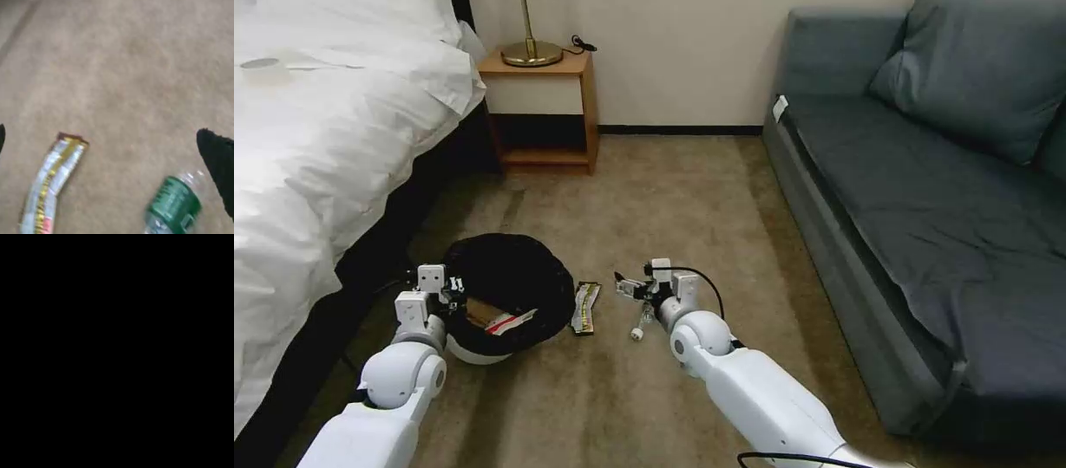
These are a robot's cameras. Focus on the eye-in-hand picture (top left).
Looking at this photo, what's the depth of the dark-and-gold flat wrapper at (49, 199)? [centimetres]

Around 37.8 cm

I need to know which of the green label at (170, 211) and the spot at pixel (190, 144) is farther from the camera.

The spot at pixel (190, 144)

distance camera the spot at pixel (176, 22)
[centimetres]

Around 66.2 cm

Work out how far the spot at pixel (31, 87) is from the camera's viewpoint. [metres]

Around 0.596 m

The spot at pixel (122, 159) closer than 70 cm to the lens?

Yes

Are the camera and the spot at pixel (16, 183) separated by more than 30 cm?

Yes

